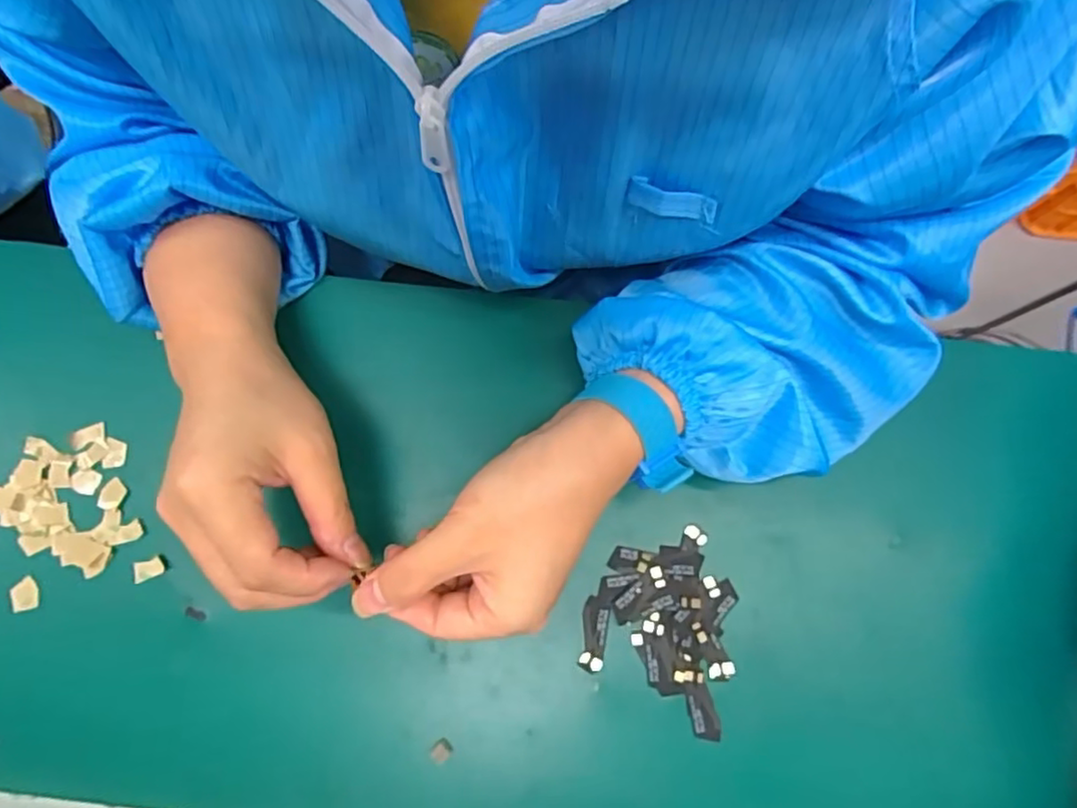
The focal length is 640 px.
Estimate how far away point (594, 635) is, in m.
0.342
